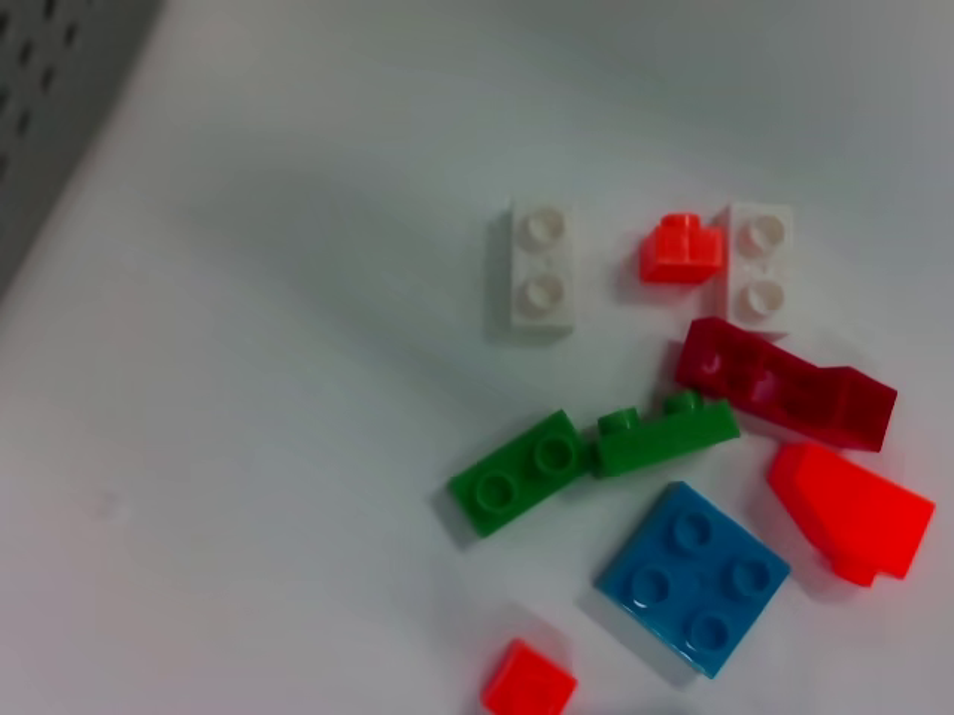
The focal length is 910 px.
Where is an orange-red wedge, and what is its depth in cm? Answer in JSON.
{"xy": [851, 511], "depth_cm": 20.1}
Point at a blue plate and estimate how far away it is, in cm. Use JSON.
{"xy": [692, 580], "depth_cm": 20.1}
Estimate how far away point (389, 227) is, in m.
0.218
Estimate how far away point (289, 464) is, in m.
0.209
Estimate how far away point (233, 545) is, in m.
0.206
